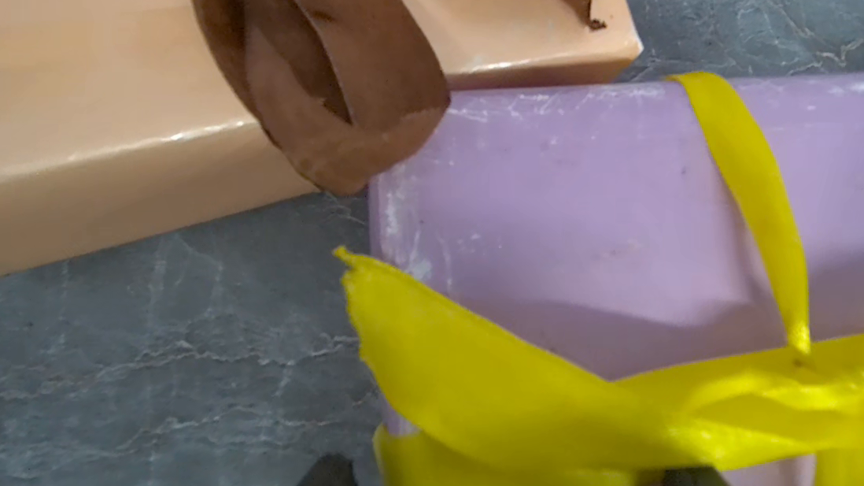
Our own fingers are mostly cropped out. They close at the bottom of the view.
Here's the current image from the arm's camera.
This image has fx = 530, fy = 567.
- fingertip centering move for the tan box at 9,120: 92 mm to the left and 53 mm up
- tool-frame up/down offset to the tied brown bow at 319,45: 64 mm up
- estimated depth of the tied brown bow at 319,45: 105 mm
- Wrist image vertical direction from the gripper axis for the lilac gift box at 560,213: up
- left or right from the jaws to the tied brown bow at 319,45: left
